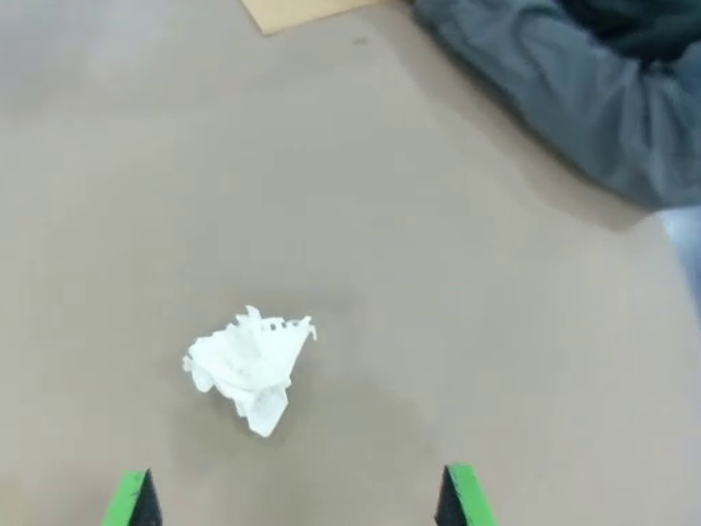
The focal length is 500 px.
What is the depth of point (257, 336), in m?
0.300
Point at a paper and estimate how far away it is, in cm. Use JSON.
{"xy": [246, 361], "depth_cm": 29.8}
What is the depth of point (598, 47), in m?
0.282
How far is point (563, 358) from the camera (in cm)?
33.5
